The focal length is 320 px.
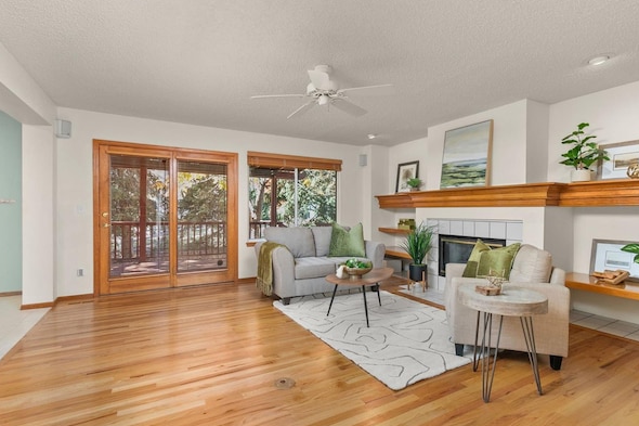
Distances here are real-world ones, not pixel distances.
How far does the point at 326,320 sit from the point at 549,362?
194cm

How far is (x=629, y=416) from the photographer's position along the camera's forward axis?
183 centimetres

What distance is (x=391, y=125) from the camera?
5.00 meters

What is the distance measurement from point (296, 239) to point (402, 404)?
3039mm

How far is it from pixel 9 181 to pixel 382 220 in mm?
5914

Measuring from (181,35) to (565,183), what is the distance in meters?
4.04

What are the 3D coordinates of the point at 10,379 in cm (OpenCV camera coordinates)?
(-212, 114, 222)

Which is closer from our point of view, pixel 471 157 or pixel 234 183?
pixel 471 157

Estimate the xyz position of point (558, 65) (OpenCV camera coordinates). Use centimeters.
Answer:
(216, -133, 293)

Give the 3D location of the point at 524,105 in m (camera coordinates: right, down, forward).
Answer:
(2.42, -1.26, 3.80)

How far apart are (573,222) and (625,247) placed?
29.8 inches

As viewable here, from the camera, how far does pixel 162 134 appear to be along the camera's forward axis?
4.81 m

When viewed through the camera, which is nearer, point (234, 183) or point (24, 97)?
point (24, 97)

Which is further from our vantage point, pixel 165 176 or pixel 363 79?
pixel 165 176

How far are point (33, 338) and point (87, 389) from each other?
1376 mm

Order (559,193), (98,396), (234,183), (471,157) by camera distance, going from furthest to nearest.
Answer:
(234,183)
(471,157)
(559,193)
(98,396)

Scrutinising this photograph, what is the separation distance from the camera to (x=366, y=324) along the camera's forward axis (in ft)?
10.7

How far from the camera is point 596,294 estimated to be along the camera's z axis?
361 cm

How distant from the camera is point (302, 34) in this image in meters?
2.43

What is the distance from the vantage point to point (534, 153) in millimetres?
3878

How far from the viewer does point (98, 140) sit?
4.41m

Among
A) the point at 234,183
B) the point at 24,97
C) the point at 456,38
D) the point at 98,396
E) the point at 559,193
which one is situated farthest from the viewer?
the point at 234,183

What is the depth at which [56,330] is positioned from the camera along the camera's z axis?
3.16 m
